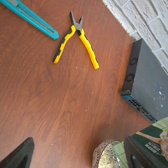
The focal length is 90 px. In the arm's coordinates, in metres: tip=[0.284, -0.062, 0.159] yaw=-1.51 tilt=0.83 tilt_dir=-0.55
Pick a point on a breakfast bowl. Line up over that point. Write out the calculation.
Breakfast bowl: pixel (98, 151)
Where the gripper would land: (46, 120)
Gap right in the picture: about 0.121 m
Gap up in the picture: about -0.074 m
Picture right, in the arm's axes = (cos(yaw), sin(yaw)) = (cos(-1.51), sin(-1.51)) = (0.061, -0.998)
Picture up, in the arm's axes = (-sin(yaw), cos(yaw)) = (0.998, 0.061)
Move = gap right * picture right + gap up * picture up = 0.121 * (0.061, -0.998) + (-0.074) * (0.998, 0.061) = (-0.066, -0.125) m
New position = tip + move = (0.284, -0.062) + (-0.066, -0.125) = (0.218, -0.187) m
Length of the move = sqrt((-0.066)^2 + (-0.125)^2) = 0.141 m
Lined up before moving (within 0.02 m)? 0.141 >= 0.02, so no
